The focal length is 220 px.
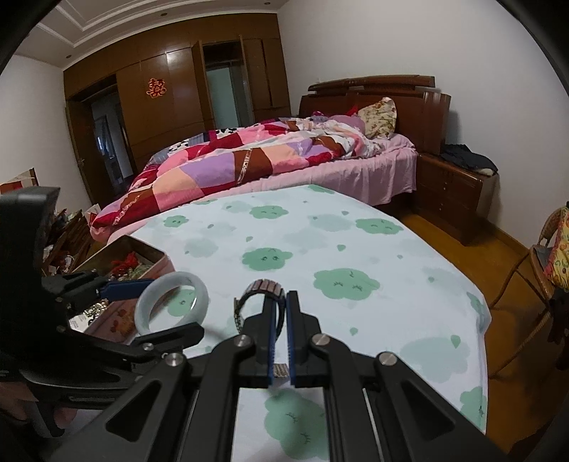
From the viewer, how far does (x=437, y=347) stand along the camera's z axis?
13.3cm

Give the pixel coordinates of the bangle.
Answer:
[199,290]

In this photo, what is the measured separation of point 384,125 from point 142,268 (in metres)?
1.677

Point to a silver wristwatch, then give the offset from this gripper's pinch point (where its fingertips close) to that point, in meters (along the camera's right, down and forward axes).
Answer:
[265, 286], offset (-0.008, -0.013, -0.014)

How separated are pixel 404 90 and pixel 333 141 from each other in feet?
2.966

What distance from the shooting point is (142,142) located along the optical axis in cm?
252.5

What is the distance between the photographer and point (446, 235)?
3.762ft

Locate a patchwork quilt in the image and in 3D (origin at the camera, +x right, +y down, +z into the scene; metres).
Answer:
(228, 160), at (-0.233, -0.387, 0.956)

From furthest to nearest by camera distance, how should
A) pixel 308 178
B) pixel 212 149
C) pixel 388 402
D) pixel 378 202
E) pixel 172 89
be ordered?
1. pixel 172 89
2. pixel 378 202
3. pixel 212 149
4. pixel 308 178
5. pixel 388 402

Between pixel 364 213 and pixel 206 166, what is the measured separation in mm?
816

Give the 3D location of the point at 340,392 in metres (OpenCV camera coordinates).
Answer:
(0.019, 0.044, 0.051)

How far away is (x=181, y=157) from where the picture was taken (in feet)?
3.528

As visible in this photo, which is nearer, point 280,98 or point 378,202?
point 378,202

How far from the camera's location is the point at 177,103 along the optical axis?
8.138 ft

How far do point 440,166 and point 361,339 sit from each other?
1418mm

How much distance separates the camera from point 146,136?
2513 mm

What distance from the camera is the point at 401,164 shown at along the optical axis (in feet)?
3.855

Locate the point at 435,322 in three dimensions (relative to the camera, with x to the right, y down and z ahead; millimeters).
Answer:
(146, 74, 153)

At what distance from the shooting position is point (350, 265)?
0.798 feet

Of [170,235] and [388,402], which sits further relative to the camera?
[170,235]

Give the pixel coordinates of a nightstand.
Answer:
[452,192]
